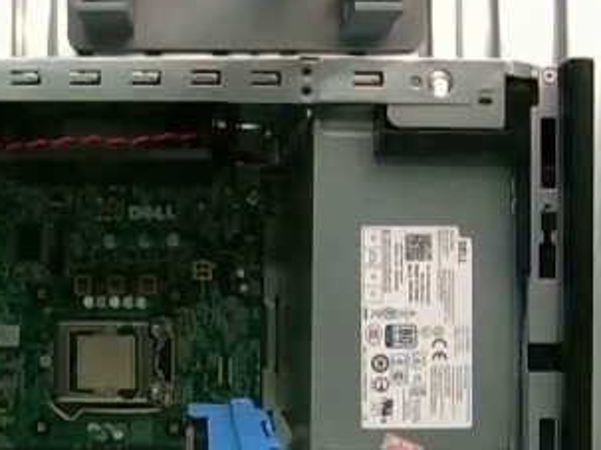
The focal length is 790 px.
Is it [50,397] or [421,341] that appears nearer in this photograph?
[421,341]

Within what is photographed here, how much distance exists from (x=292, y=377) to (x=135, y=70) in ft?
0.548

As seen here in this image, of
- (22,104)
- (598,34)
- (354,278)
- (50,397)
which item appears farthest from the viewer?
(598,34)

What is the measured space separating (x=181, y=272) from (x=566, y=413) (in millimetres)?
218

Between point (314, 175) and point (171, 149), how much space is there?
0.056 meters

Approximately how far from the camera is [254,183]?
1.463 feet

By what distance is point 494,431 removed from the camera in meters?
0.307

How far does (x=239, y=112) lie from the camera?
31.0cm

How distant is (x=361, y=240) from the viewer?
30.7cm

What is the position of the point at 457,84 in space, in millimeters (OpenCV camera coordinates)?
(56, -51, 301)

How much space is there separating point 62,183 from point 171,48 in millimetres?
102

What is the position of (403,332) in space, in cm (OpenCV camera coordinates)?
(3.9, 4.1, 30.6)

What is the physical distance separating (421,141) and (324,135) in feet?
0.119

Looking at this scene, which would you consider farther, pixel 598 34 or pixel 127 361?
pixel 598 34

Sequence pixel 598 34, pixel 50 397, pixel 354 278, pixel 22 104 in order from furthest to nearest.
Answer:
pixel 598 34
pixel 50 397
pixel 354 278
pixel 22 104

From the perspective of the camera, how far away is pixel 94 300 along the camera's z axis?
0.427 metres

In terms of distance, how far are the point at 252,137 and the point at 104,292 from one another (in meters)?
0.129

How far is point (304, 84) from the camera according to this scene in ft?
0.965

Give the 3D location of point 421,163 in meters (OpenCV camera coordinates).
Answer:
(0.045, -0.023, 0.311)

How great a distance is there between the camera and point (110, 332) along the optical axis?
0.425 meters

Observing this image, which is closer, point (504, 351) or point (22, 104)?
point (22, 104)

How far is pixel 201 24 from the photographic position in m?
0.456

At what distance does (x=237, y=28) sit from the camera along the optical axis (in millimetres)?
458
